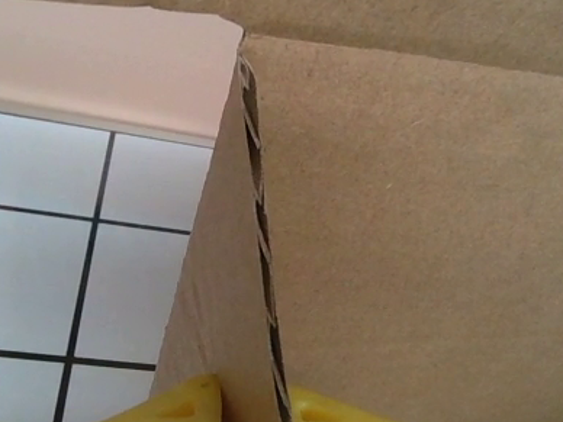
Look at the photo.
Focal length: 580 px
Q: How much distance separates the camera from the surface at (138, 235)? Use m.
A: 0.340
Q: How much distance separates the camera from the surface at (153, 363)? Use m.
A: 0.277
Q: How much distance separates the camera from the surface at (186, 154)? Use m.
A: 0.419
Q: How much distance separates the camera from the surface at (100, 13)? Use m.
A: 0.399
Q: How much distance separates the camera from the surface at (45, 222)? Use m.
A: 0.326
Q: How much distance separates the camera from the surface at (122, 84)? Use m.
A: 0.435
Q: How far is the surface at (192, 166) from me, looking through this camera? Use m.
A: 0.410
